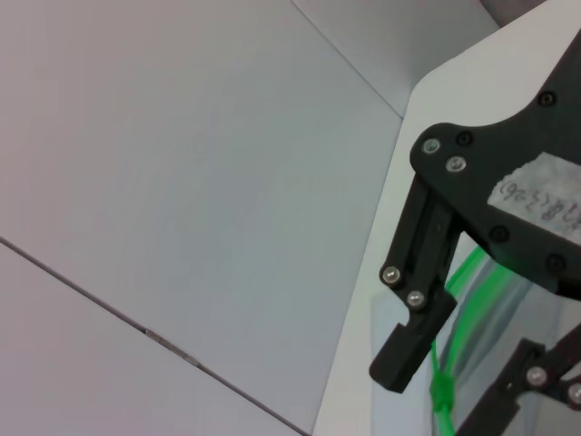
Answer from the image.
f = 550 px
Operator: The surface at <487, 75> vs the surface at <171, 162>: how much deeper into the scene is the first in inches? Roughly is fine.
Robot: ~6in
Operator: The surface at <347, 299> vs the surface at <184, 219>: how much deeper into the scene is the first in inches? Roughly is fine.
Robot: ~4in
Operator: Roughly how far is the surface at <120, 104> from the surface at <227, 162> in the actual scene in inches? Roughly is fine.
Robot: ~4in
Operator: I'd like the distance from the camera to the surface at <227, 162>. In inches, please. Roughly is fine.
Robot: ~20in
Operator: How far does the surface at <112, 25> lie from the point of view of this shot in inches? Roughly is fine.
Robot: ~18in
